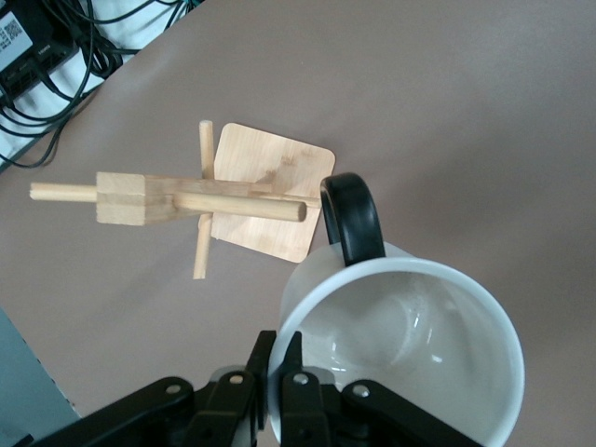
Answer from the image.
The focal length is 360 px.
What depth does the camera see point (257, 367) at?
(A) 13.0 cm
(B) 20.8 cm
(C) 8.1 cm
(A) 13.0 cm
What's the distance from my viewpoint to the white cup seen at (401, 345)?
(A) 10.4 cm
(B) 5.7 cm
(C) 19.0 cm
(C) 19.0 cm
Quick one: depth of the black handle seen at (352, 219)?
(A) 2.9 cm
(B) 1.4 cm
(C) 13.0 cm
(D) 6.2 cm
(C) 13.0 cm
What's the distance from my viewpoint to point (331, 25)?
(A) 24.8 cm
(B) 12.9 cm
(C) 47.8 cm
(C) 47.8 cm
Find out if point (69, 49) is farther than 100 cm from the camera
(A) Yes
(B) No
(B) No
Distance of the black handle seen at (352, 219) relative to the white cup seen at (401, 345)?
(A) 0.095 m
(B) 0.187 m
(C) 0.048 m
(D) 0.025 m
(A) 0.095 m
